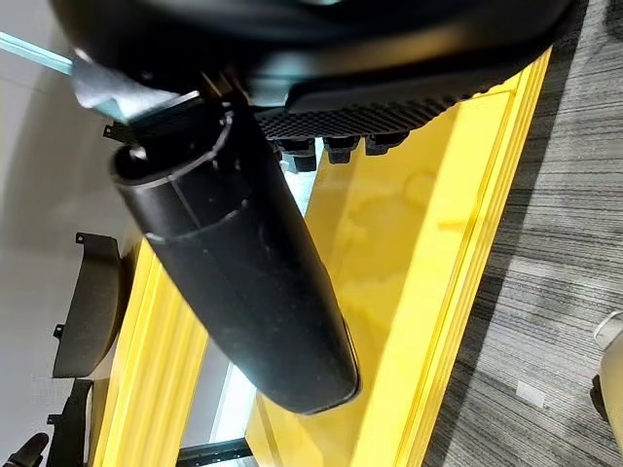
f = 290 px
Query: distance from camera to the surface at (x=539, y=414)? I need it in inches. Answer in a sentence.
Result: The distance from the camera to the surface at (x=539, y=414) is 18.3 in.
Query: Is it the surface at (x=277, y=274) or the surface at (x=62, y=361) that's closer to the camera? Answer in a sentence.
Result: When the surface at (x=277, y=274) and the surface at (x=62, y=361) are compared by distance to the camera, the closer is the surface at (x=277, y=274).
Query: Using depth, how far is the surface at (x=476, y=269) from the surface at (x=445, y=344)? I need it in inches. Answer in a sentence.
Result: The distance separating the surface at (x=476, y=269) and the surface at (x=445, y=344) is roughly 4.0 in.
